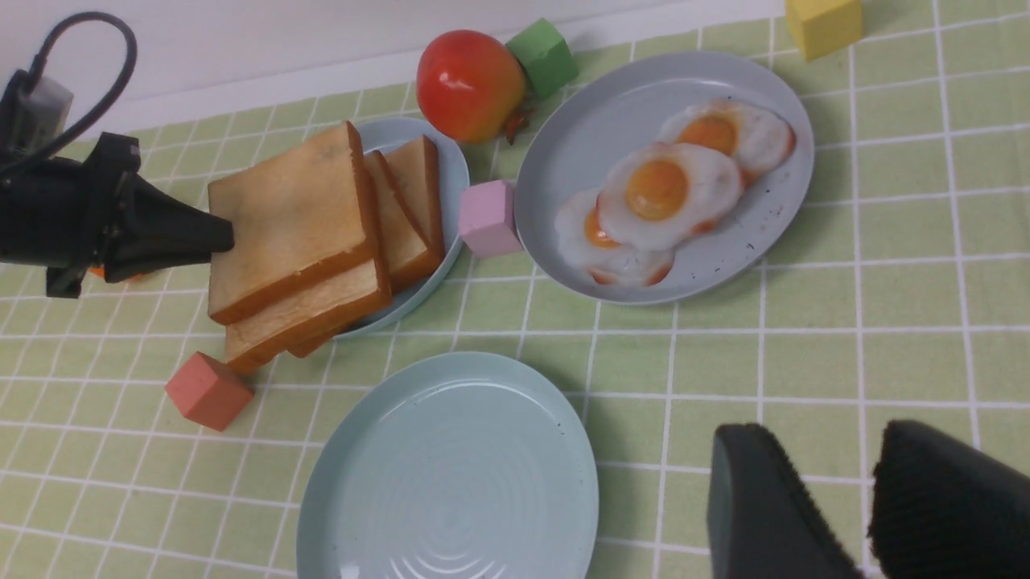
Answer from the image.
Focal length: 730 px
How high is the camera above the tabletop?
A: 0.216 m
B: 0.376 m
B
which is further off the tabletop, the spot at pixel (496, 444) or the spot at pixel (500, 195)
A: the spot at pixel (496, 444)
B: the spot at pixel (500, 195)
B
